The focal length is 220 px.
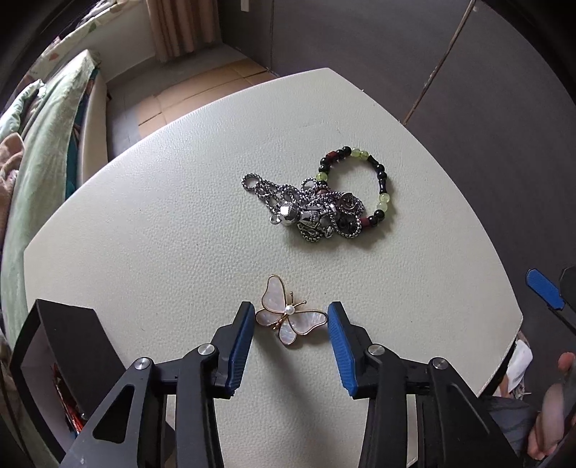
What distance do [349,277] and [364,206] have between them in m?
0.051

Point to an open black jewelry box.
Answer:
(54, 342)

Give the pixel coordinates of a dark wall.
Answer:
(468, 72)

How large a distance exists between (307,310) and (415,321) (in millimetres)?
74

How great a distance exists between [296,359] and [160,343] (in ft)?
0.278

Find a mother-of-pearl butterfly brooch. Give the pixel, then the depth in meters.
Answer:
(290,318), 0.121 meters

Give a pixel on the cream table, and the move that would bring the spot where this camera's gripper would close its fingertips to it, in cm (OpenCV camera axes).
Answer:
(144,234), offset (-10.1, -4.6, 0.0)

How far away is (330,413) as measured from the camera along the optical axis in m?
0.106

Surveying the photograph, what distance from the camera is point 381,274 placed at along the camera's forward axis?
0.434 feet

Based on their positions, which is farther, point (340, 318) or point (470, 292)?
point (470, 292)

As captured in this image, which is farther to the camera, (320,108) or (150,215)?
(320,108)

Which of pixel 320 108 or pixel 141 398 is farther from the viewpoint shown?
pixel 320 108

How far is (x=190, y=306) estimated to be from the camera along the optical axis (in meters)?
0.121

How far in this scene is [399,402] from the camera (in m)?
0.049

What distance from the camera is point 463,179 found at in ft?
1.327

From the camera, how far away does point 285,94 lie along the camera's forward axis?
0.174 meters

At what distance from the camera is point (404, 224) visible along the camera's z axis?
142 mm

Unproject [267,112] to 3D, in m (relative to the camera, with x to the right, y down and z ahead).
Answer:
(-0.020, -0.120, 0.165)

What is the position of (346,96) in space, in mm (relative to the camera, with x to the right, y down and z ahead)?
(57, -154, 177)

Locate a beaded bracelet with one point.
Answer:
[382, 176]

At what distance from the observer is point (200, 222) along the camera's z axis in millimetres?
136

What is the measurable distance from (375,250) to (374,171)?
2.47 inches

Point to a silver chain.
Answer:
[306, 212]
